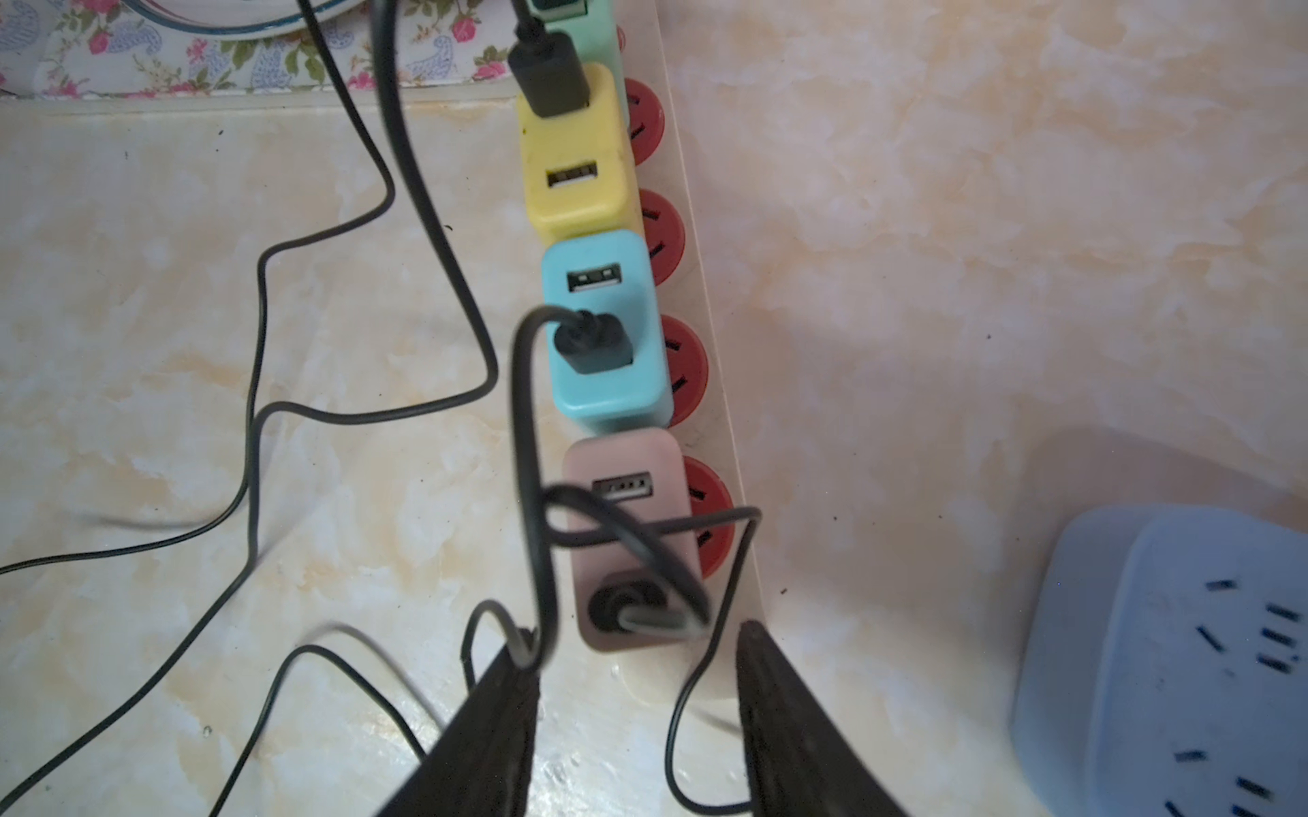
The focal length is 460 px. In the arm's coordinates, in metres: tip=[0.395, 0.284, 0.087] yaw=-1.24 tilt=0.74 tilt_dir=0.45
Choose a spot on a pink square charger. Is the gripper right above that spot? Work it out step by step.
Pink square charger: pixel (622, 459)
Where the gripper would land: (661, 600)
Error right in the image ~ -0.004 m
Error up in the image ~ 0.036 m
Image right, in the arm's axes = (cos(yaw), sin(yaw)) = (cos(-1.24), sin(-1.24)) = (0.325, -0.946)
Image up, in the arm's axes = (-sin(yaw), cos(yaw)) = (0.946, 0.325)
Move = error right * image right + error up * image up = -0.004 * (0.325, -0.946) + 0.036 * (0.946, 0.325) = (0.033, 0.015) m
New position = tip + move = (0.395, 0.284) + (0.033, 0.015) = (0.428, 0.299) m
Distance to move = sqrt(0.033**2 + 0.015**2) = 0.036 m
Lined up (within 0.02 m)? 0.036 >= 0.02, so no
